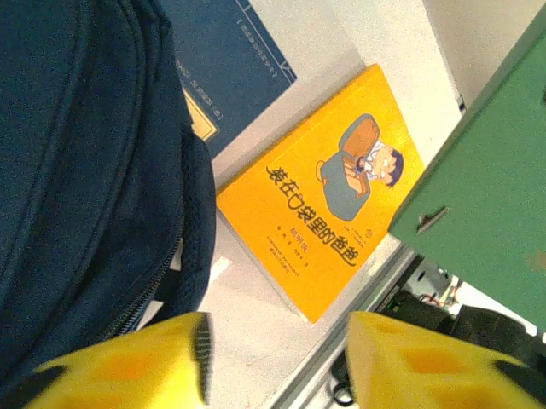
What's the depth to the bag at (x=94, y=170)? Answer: 20 cm
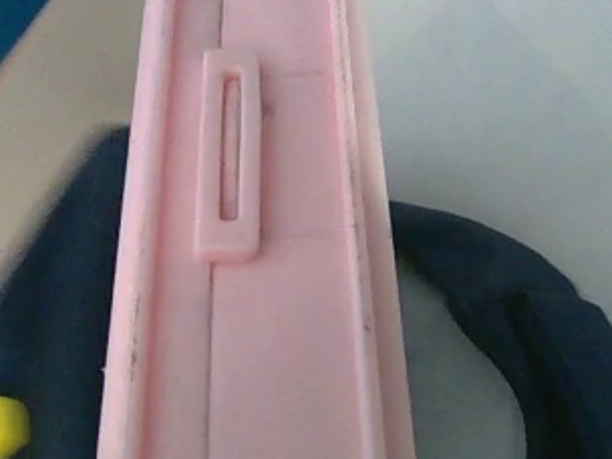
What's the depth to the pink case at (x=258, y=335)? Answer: 7 cm
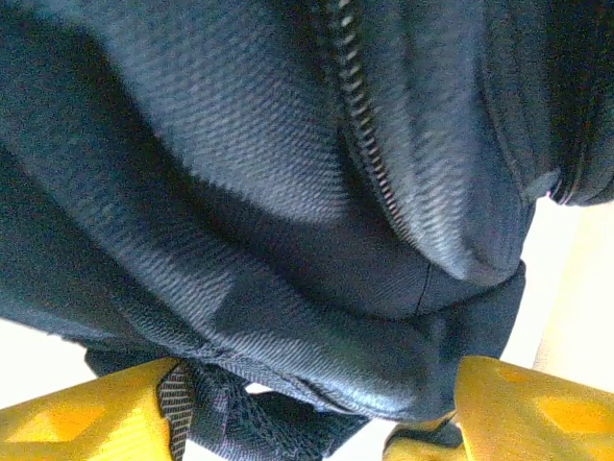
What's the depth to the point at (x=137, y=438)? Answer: 7 cm
